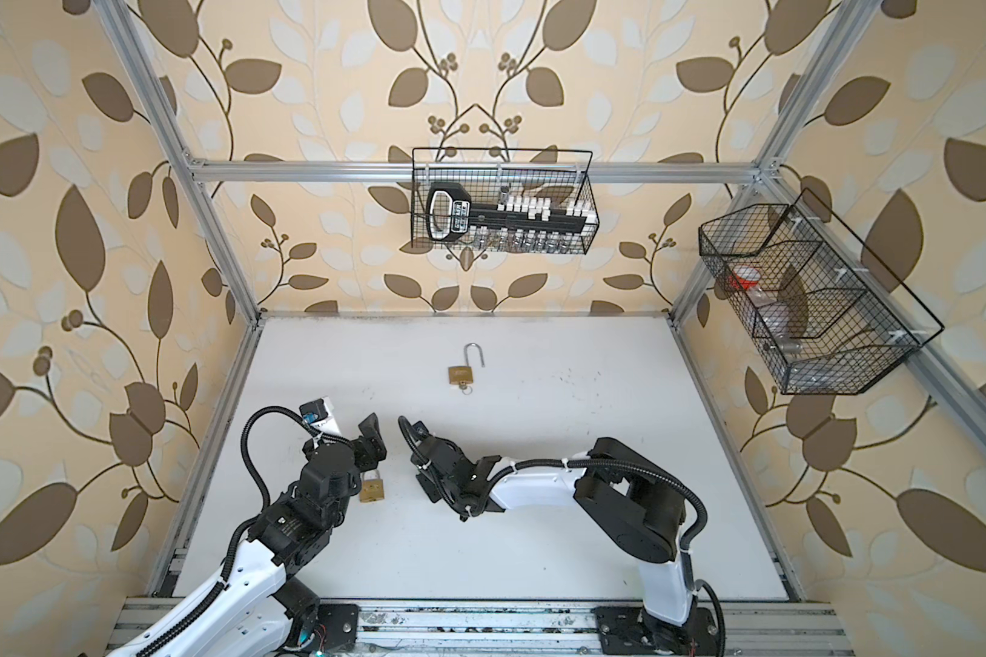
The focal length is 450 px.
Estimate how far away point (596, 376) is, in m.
1.098
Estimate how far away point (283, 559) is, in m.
0.532
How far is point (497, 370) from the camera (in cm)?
110.3
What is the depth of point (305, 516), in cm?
60.0
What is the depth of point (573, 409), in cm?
104.2
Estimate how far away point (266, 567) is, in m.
0.525
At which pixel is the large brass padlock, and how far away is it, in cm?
(458, 373), 108.4 cm
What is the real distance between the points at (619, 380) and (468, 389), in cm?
37.1
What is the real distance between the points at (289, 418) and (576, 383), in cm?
69.9
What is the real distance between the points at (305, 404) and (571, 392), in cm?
64.9
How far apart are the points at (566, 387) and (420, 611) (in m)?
0.588
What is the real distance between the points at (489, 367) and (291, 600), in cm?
66.4
